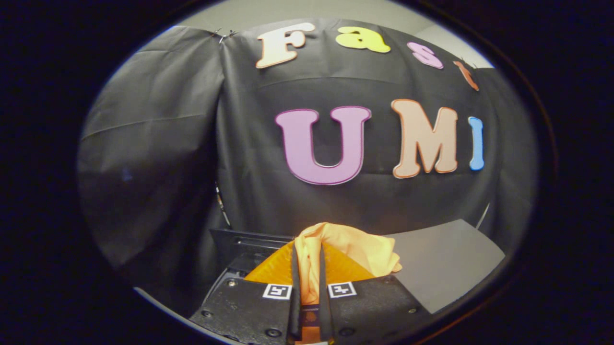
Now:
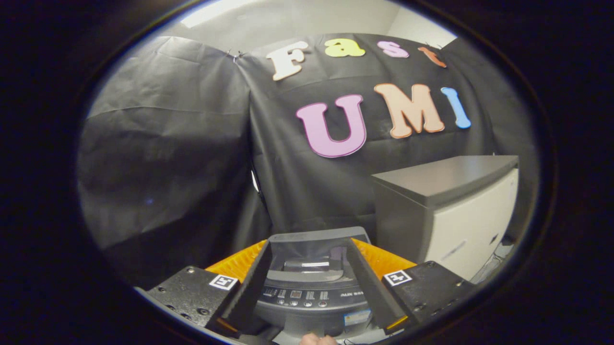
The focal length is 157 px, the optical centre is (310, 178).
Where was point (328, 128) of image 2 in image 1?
[314, 146]
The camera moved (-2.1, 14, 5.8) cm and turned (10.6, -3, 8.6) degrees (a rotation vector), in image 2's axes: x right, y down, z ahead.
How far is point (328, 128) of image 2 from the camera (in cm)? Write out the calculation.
In image 1: (314, 146)
Lens distortion: too large to triangulate
Estimated depth ~ 45.7 cm
